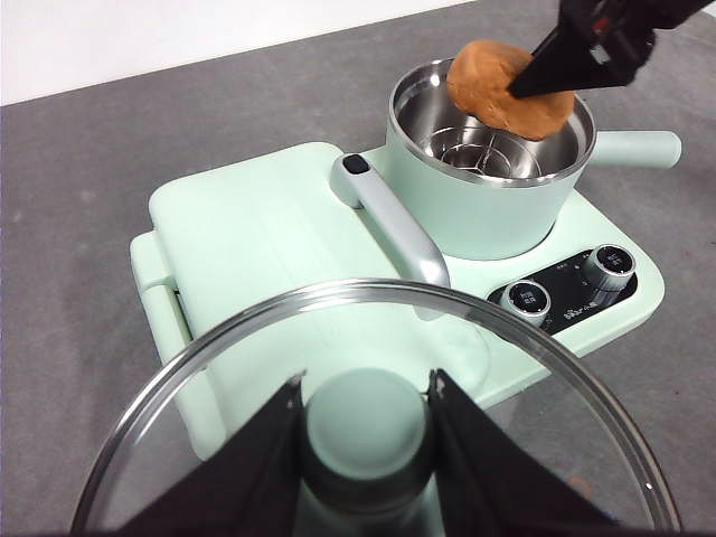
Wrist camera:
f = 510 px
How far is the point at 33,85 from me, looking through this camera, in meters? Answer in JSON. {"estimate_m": 0.606}
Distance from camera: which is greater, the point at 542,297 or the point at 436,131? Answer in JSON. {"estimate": "point at 436,131"}
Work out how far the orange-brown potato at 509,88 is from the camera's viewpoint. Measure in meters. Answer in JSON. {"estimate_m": 0.350}
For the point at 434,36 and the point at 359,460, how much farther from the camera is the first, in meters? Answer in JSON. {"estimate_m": 0.639}
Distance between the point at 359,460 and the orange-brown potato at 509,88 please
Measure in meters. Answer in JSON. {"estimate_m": 0.315}
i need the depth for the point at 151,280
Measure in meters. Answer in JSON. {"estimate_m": 0.360}
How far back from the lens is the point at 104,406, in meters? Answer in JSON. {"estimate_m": 0.379}
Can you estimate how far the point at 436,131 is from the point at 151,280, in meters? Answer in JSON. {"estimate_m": 0.260}
